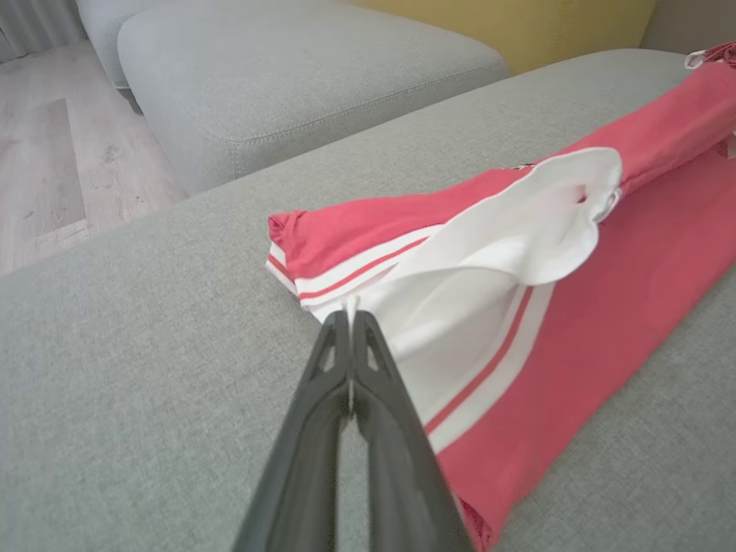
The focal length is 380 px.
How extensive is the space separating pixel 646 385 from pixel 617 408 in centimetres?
2.1

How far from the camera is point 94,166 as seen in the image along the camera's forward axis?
116.4 cm

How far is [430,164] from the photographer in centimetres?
31.1

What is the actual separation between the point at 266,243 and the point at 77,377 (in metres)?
0.13

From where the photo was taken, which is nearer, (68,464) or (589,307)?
(68,464)

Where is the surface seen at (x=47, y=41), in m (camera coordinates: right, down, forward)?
(-2.232, -1.645, 2.449)

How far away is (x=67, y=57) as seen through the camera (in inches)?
86.98

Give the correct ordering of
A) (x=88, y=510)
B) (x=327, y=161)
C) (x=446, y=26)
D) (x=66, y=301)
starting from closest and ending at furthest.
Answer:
1. (x=88, y=510)
2. (x=66, y=301)
3. (x=327, y=161)
4. (x=446, y=26)

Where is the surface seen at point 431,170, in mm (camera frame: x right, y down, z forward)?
(50, -84, 303)

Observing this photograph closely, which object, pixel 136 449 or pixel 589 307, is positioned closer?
pixel 136 449

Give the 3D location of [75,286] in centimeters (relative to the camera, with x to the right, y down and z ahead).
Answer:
(-20.2, 0.7, 24.4)

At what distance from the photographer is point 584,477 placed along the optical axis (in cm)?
14.8

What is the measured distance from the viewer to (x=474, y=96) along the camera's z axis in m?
0.43

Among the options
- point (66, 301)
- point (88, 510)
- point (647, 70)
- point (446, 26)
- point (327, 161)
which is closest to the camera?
point (88, 510)

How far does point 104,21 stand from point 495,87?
4.910ft

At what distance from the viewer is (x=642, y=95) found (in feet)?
1.29

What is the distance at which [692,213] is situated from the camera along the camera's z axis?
0.25 m

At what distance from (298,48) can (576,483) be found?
698 millimetres

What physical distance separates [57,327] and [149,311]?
61 mm

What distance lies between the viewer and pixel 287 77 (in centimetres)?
55.5

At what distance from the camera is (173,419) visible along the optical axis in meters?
0.17

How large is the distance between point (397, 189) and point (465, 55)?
0.47m

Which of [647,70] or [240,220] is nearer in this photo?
[240,220]
